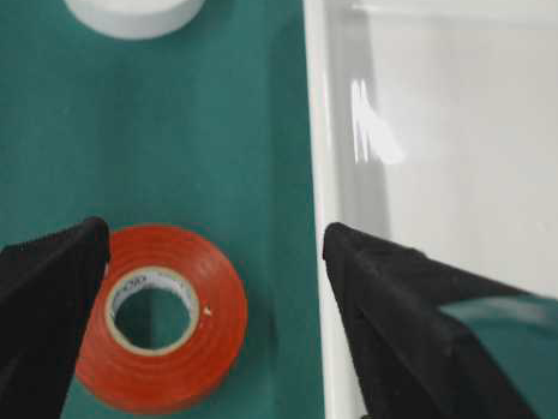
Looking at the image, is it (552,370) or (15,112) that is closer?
(552,370)

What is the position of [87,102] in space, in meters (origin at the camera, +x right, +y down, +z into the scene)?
(-0.090, -0.050, 0.363)

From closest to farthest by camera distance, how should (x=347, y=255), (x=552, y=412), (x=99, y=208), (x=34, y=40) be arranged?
(x=552, y=412), (x=347, y=255), (x=99, y=208), (x=34, y=40)

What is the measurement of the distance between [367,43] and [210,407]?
20.0 cm

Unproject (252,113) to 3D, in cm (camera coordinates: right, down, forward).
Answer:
(-1.3, -4.6, 37.2)

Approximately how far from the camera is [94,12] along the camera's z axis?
1.219 feet

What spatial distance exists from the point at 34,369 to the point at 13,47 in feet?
0.928

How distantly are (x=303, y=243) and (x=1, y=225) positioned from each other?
0.428ft

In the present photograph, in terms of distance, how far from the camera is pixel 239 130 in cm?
36.7

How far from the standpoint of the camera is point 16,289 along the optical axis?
105 mm

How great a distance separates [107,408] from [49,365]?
0.185 metres

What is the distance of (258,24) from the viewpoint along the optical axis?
0.398 metres

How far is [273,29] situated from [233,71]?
0.112 feet

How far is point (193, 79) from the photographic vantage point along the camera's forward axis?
37.7 cm

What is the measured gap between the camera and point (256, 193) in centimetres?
35.3

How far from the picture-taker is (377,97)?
1.257 feet

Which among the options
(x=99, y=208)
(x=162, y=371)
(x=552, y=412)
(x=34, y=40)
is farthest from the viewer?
(x=34, y=40)

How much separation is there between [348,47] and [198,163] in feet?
0.333

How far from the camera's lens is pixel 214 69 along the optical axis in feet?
1.251

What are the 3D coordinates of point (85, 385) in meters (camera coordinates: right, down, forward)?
(-0.073, 0.067, 0.291)

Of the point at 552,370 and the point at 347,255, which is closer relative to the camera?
the point at 552,370

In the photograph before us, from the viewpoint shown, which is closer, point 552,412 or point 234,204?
point 552,412

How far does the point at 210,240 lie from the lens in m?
0.339
